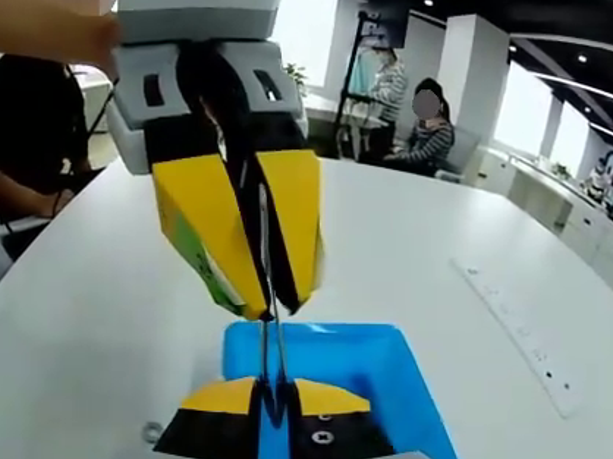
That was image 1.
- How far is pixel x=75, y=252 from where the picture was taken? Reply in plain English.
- Judging by eye, pixel x=75, y=252 is 268 millimeters from the camera.
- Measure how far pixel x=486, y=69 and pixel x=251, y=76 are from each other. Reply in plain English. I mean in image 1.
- Measured point to point, pixel x=486, y=69 and pixel x=251, y=76 are 4546 millimeters apart.
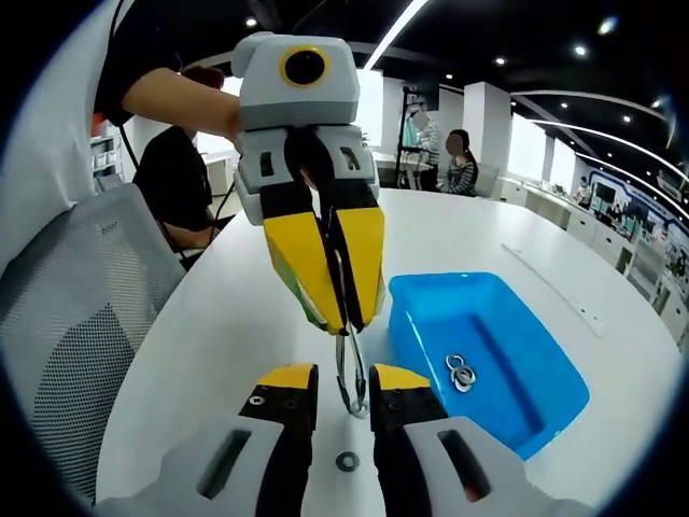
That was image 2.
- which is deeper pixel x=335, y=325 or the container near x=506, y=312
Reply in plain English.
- Of the two, pixel x=335, y=325 and the container near x=506, y=312, the farther is the container near x=506, y=312.
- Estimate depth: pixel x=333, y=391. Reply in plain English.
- The distance between the camera and pixel x=333, y=391 comes out to 146 millimeters.
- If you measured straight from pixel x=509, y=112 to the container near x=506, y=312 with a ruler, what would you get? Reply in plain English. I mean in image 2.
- Pixel x=509, y=112 and the container near x=506, y=312 sit about 4840 millimeters from each other.
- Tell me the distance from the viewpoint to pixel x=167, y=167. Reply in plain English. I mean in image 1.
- The distance between the lens and pixel x=167, y=167 is 79 millimeters.
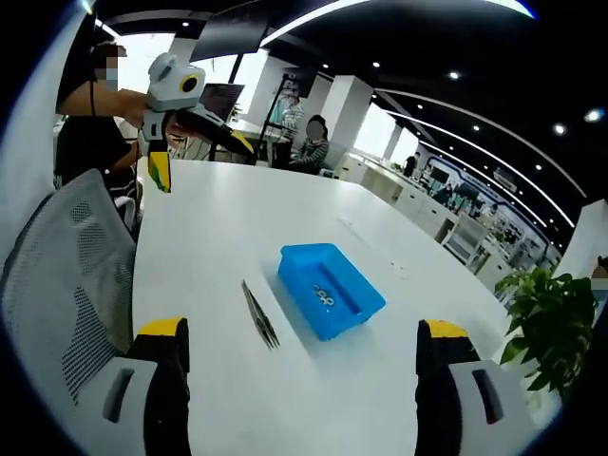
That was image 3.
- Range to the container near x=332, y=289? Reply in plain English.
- Judging by eye, the container near x=332, y=289 is 359 millimeters from the camera.
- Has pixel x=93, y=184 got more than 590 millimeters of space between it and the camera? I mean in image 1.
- no
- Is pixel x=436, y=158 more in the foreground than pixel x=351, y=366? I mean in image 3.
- no
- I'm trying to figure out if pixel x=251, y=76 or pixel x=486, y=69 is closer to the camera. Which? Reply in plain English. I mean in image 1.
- Of pixel x=251, y=76 and pixel x=486, y=69, the one in front from the camera's view is pixel x=251, y=76.
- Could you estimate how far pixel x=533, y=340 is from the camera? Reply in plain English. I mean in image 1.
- The distance between the lens and pixel x=533, y=340 is 292 millimeters.
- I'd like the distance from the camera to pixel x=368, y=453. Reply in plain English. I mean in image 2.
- Looking through the camera, pixel x=368, y=453 is about 105 millimeters away.
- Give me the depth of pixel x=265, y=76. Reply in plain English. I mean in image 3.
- The distance between the lens and pixel x=265, y=76 is 3374 millimeters.
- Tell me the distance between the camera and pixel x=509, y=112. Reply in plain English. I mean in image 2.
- Pixel x=509, y=112 lies at roughly 2720 millimeters from the camera.
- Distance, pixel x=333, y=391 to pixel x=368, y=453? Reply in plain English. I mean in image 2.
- Going straight from pixel x=333, y=391 to pixel x=368, y=453 covers 53 millimeters.
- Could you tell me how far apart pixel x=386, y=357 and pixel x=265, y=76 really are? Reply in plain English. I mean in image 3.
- Pixel x=386, y=357 and pixel x=265, y=76 are 4875 millimeters apart.
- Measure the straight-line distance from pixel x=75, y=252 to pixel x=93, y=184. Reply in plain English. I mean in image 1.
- A straight line from pixel x=75, y=252 to pixel x=93, y=184 would be 207 millimeters long.
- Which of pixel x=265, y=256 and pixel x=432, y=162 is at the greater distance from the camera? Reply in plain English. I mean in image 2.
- Of the two, pixel x=265, y=256 and pixel x=432, y=162, the farther is pixel x=432, y=162.
